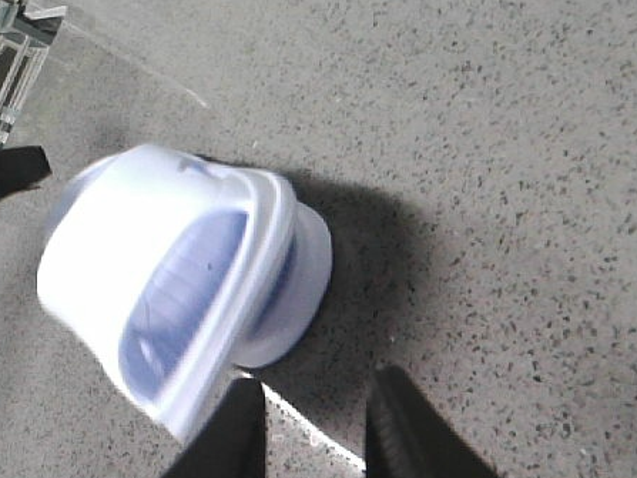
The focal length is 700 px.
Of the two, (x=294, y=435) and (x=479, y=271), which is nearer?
(x=479, y=271)

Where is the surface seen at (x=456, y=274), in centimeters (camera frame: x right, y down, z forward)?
(5.1, 1.3, 25.9)

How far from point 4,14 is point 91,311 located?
0.909 meters

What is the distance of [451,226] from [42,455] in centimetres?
32.8

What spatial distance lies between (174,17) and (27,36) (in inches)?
20.90

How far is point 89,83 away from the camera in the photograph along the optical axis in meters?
0.670

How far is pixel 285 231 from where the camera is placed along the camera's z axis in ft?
0.794

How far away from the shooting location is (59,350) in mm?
494

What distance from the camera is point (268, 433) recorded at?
0.320 ft

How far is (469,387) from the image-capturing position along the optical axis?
0.782 feet

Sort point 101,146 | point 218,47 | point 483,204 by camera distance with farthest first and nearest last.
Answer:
point 101,146
point 218,47
point 483,204

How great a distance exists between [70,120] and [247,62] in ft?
0.972

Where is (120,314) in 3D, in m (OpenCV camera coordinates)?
(-0.070, 0.027, 0.248)

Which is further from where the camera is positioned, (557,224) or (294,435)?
(294,435)

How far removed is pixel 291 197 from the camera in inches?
9.85

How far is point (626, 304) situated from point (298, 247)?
0.133m

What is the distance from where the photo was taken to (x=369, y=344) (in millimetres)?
279

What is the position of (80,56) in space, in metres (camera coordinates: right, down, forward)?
(-0.246, -0.189, 0.724)

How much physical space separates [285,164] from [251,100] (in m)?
0.072

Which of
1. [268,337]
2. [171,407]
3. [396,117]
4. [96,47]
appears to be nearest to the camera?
[171,407]

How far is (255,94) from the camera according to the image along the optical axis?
419 mm

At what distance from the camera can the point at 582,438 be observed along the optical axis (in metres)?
0.205

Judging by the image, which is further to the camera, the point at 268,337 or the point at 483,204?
the point at 268,337
